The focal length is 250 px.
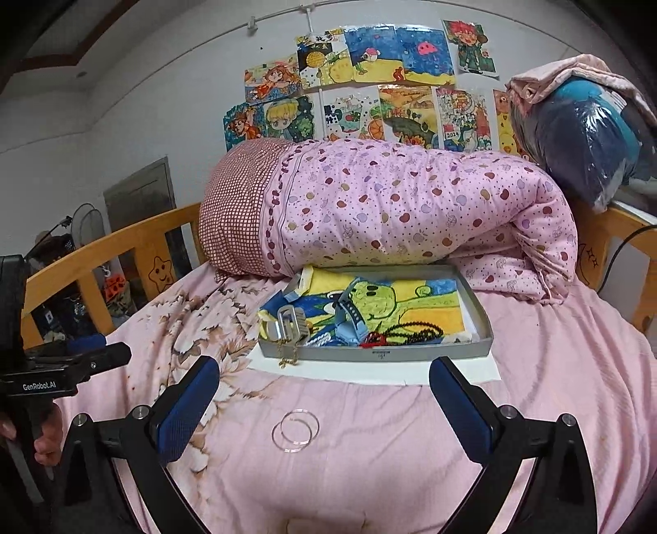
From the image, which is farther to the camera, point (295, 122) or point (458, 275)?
point (295, 122)

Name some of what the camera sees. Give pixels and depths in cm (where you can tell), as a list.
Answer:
- bed [554, 370]
- white paper [400, 372]: 31.1 cm
- tray [411, 352]: 31.2 cm
- gold chain [288, 353]

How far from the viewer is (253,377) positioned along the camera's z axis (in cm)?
33.5

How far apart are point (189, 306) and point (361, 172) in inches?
18.35

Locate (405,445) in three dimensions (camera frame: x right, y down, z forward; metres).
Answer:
(0.084, 0.164, 0.212)

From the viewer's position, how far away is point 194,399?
0.080 m

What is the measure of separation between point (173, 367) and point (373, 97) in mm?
1233

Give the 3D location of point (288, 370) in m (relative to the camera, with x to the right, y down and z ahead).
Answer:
(-0.051, 0.120, 0.345)

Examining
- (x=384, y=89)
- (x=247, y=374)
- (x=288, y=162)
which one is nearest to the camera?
(x=247, y=374)

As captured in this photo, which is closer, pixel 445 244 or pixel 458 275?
pixel 445 244

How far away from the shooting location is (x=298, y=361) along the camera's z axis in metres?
0.358

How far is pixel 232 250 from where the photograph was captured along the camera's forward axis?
587mm

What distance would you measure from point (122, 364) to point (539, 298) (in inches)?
23.52

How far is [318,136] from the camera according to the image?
104.0cm

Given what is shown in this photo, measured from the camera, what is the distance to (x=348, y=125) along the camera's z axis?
39.01 inches

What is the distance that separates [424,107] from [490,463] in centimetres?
126.9

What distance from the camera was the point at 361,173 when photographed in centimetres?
49.0

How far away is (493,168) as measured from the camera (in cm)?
35.2
